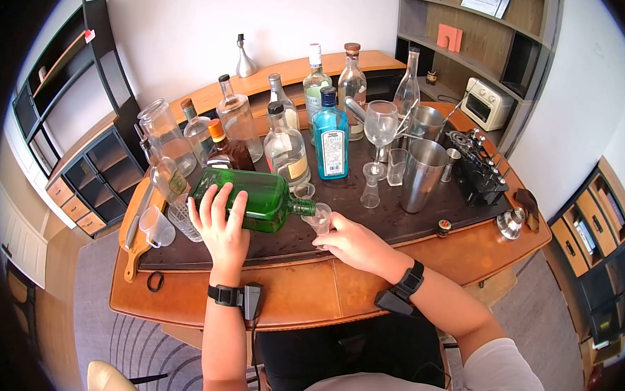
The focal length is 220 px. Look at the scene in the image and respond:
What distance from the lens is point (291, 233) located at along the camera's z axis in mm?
477

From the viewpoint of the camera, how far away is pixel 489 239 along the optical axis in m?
0.393

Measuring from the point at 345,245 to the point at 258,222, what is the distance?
148mm

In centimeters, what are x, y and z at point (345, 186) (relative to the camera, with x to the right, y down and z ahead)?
(8.3, -2.4, 55.4)

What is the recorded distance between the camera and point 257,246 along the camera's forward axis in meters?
0.473

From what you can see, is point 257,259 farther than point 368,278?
Yes

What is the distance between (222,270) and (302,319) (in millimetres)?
168

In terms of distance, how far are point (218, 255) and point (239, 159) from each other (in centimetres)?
26.3

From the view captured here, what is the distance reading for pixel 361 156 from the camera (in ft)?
2.018

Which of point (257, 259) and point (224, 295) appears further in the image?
point (257, 259)

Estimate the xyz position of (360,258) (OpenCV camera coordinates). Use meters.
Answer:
(0.079, 0.105, 0.350)

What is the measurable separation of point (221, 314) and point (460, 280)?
466 millimetres

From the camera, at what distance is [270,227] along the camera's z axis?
351 millimetres

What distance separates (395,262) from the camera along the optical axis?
333mm

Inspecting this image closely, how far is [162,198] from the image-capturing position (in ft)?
1.811

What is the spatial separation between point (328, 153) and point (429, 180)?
231 millimetres

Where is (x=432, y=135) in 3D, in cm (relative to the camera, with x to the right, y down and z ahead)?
(28.4, -14.5, 45.2)

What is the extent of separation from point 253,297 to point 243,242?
0.100 m

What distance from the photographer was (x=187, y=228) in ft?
1.455

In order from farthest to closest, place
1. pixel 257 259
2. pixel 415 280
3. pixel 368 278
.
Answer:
pixel 257 259 > pixel 368 278 > pixel 415 280

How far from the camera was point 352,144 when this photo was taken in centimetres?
64.1

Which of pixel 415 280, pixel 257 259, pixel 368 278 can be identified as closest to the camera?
pixel 415 280
